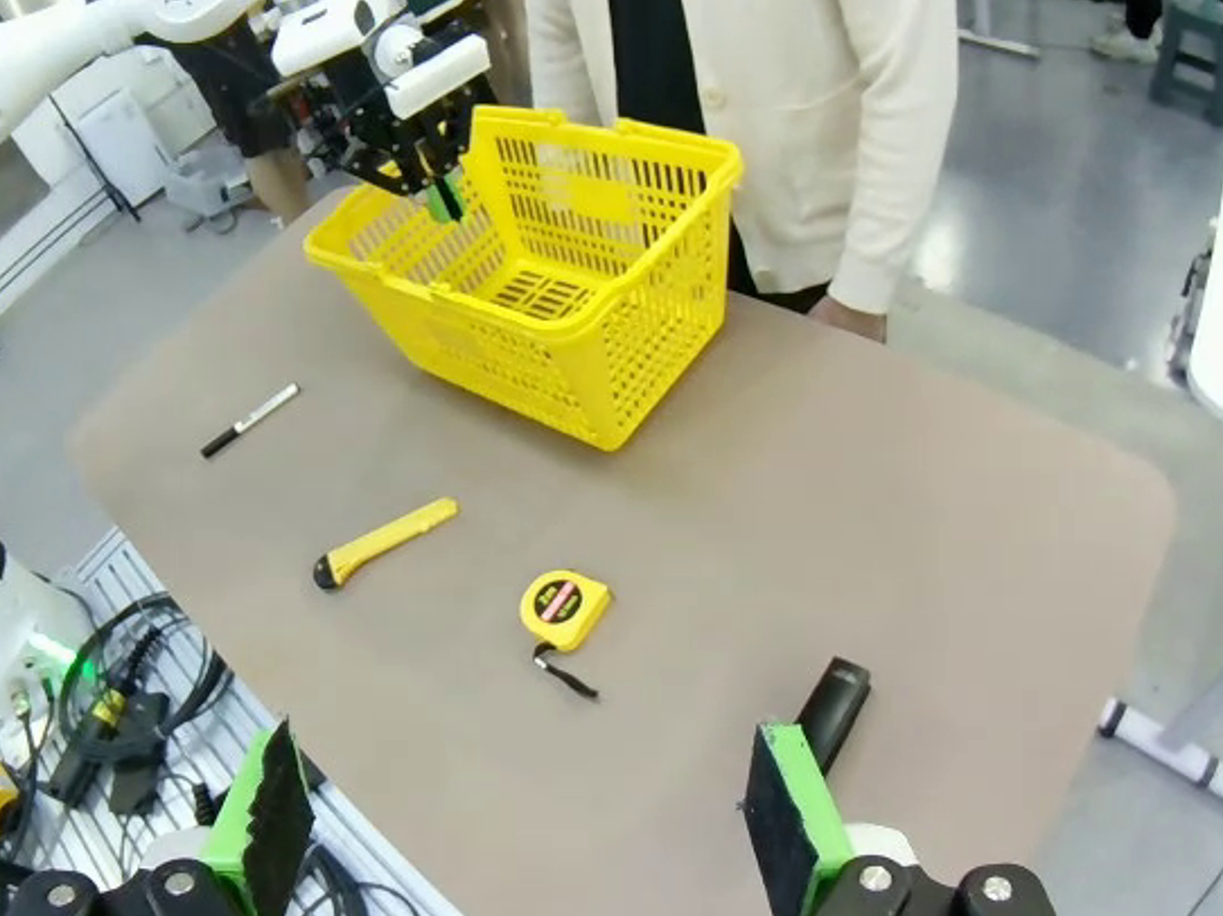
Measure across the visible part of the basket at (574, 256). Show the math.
Real size ≈ 27.4 cm
Edge pixels: (467, 387), (584, 127)
Size in the image = √((584 − 467)² + (387 − 127)²) = 285 px
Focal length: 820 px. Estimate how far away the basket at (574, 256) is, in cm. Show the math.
Distance = focal length × real size / size in the image = 820 × 27.4 / 285 = 78.8 cm
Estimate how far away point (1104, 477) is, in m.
0.549
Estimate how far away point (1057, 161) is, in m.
2.073
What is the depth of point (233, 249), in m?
3.176
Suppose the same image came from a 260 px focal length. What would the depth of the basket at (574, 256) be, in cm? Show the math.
Distance = focal length × real size / size in the image = 260 × 27.4 / 285 = 25.0 cm
